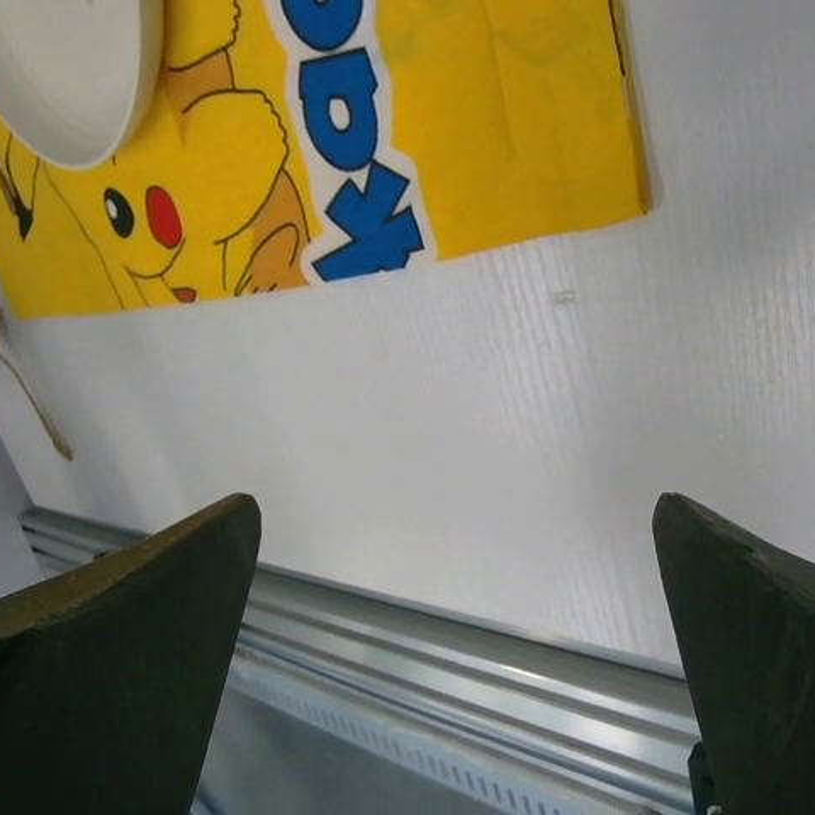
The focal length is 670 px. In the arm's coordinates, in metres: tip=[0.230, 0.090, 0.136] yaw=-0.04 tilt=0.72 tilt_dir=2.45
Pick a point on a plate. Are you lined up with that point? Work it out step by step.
Plate: pixel (67, 68)
Going straight down, the gripper lands at: (655, 345)
Gap right in the image ≈ -0.346 m
Gap up in the image ≈ 0.090 m
Image right, in the arm's axes = (cos(yaw), sin(yaw)) = (cos(-0.04), sin(-0.04)) = (0.999, -0.040)
Image up, in the arm's axes = (-sin(yaw), cos(yaw)) = (0.040, 0.999)
Move = gap right × image right + gap up × image up = -0.346 × (0.999, -0.040) + 0.090 × (0.040, 0.999) = (-0.342, 0.104) m
New position = tip + move = (0.230, 0.090) + (-0.342, 0.104) = (-0.112, 0.194) m
Length of the move = √((-0.342)² + 0.104²) = 0.357 m
Lined up (within 0.02 m)? 0.357 ≥ 0.02, so no
